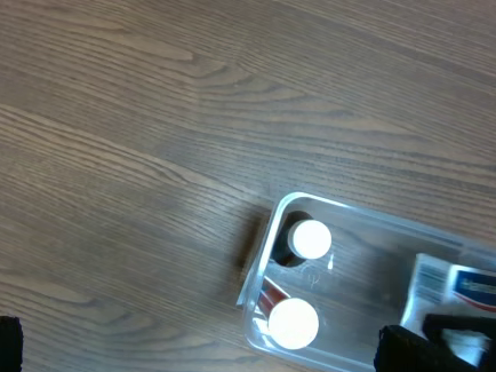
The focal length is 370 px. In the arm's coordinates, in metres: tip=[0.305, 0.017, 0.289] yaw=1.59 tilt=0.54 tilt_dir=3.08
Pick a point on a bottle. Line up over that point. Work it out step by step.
Bottle: pixel (304, 234)
Going straight down, the gripper lands at: (184, 261)
Gap right in the image: about 0.090 m
Gap up in the image: about 0.029 m
Image right, in the arm's axes = (cos(yaw), sin(yaw)) = (cos(1.59), sin(1.59)) = (-0.019, 1.000)
Image up, in the arm's axes = (-sin(yaw), cos(yaw)) = (-1.000, -0.019)
Move = gap right * image right + gap up * image up = 0.090 * (-0.019, 1.000) + 0.029 * (-1.000, -0.019) = (-0.031, 0.089) m
Target = tip + move = (0.305, 0.017) + (-0.031, 0.089) = (0.274, 0.106) m
Length of the move = sqrt((-0.031)^2 + 0.089^2) = 0.094 m
Lined up already (within 0.02 m)? 0.094 >= 0.02, so no
